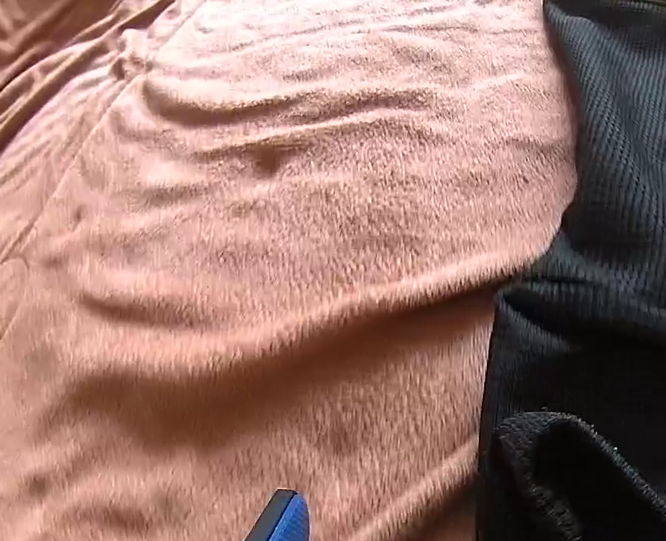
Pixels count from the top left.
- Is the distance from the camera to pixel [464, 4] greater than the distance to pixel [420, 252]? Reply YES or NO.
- YES
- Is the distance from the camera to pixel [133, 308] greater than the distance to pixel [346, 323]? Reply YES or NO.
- YES
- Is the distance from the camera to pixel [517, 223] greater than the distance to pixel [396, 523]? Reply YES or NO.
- YES
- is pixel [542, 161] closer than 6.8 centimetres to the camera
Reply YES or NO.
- NO
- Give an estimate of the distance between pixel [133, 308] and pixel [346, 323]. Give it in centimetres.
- It comes to 8.1 centimetres.
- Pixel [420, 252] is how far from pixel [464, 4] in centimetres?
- It comes to 15.9 centimetres.
